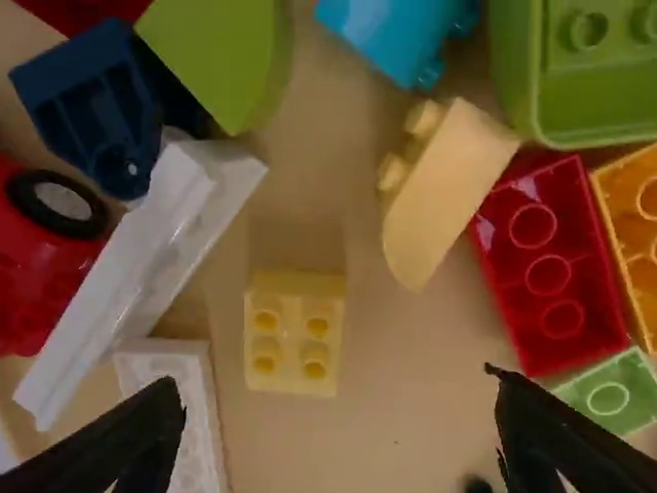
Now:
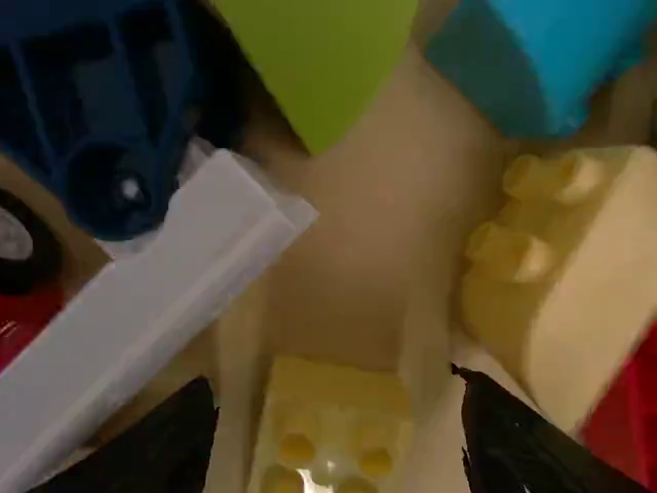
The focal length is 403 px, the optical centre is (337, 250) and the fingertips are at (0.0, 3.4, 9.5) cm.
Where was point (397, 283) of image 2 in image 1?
[336, 207]
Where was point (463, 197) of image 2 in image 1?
[374, 137]
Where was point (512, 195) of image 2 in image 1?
[407, 132]
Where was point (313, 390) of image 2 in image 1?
[276, 287]
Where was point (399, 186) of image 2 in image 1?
[325, 136]
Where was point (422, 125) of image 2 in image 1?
[332, 88]
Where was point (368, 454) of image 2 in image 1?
[313, 324]
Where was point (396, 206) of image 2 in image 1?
[326, 151]
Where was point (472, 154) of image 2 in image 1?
[374, 104]
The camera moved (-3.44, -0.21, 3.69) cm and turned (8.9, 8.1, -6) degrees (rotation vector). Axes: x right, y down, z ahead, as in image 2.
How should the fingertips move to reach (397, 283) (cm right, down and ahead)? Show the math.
Match in image 1: (336, 207)
Lens distortion: small
With the camera's turn undone = (336, 207) rotated by (-8.9, -8.1, 6) degrees = (280, 267)
Disparity in x = 280 - 397 = -117 px
Pixels from centre = 280 - 337 = -57 px
Depth = (focal length · move right - pixels from centre · move ahead) / disparity = (403 · (-3.44) - (-57) · 3.69) / (-117) = (-1386.32 - (-210.33)) / (-117) = -1175.99 / (-117) = 10.1 cm
Right of the camera = (x - centre x) · depth / focal length = (397 - 337) · 10.1 / 403 = 1.5 cm
Down from the camera = (y - centre y) · depth / focal length = (283 - 250) · 10.1 / 403 = 0.8 cm
Offset = (right, down, depth) - fingertips = (1.5, 0.8, 10.1) - (0.0, 3.4, 9.5) = (1.5, -2.6, 0.6) cm
If I closed now, would that point be between the fingertips? no
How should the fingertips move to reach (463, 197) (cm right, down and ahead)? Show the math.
Match in image 1: (374, 137)
Lens distortion: small
With the camera's turn undone = (374, 137) rotated by (-8.9, -8.1, 6) degrees = (325, 204)
Disparity in x = 325 - 463 = -138 px
Pixels from centre = 325 - 337 = -12 px
Depth = (focal length · move right - pixels from centre · move ahead) / disparity = (403 · (-3.44) - (-12) · 3.69) / (-138) = (-1386.32 - (-44.28)) / (-138) = -1342.04 / (-138) = 9.7 cm
Right of the camera = (x - centre x) · depth / focal length = (463 - 337) · 9.7 / 403 = 3.0 cm
Down from the camera = (y - centre y) · depth / focal length = (197 - 250) · 9.7 / 403 = -1.3 cm
Offset = (right, down, depth) - fingertips = (3.0, -1.3, 9.7) - (0.0, 3.4, 9.5) = (3.0, -4.7, 0.2) cm
If I closed now, would that point be between the fingertips? no
